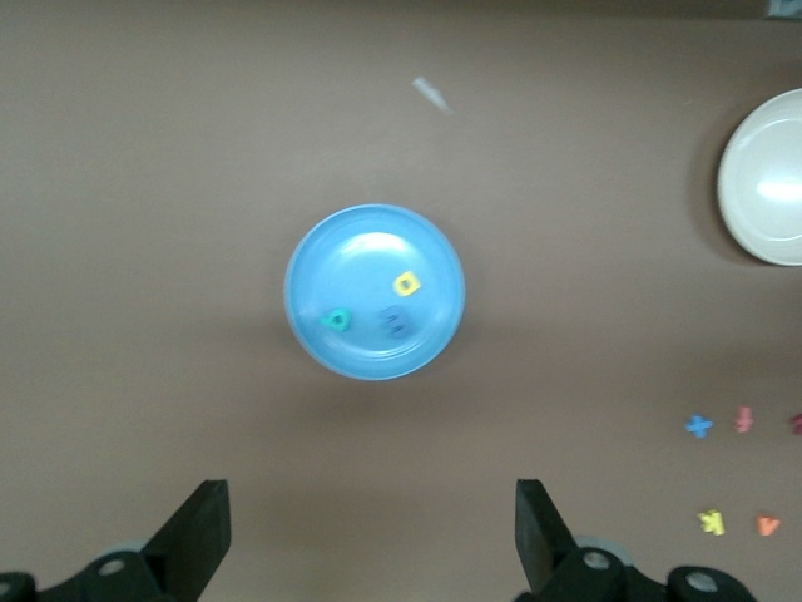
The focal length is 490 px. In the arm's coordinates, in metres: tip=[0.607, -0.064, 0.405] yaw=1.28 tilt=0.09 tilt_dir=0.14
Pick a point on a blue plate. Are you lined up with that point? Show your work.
Blue plate: pixel (374, 285)
Where the gripper would land: (382, 301)
Gap right in the image ~ -0.010 m
Gap up in the image ~ 0.019 m
Image right, in the arm's axes = (cos(yaw), sin(yaw)) = (cos(1.28), sin(1.28)) = (0.287, 0.958)
Image up, in the arm's axes = (-sin(yaw), cos(yaw)) = (-0.958, 0.287)
Move = gap right * image right + gap up * image up = -0.010 * (0.287, 0.958) + 0.019 * (-0.958, 0.287) = (-0.021, -0.004) m
New position = tip + move = (0.607, -0.064) + (-0.021, -0.004) = (0.586, -0.068) m
Length of the move = sqrt((-0.021)**2 + (-0.004)**2) = 0.021 m
Lined up (within 0.02 m)? 0.021 >= 0.02, so no
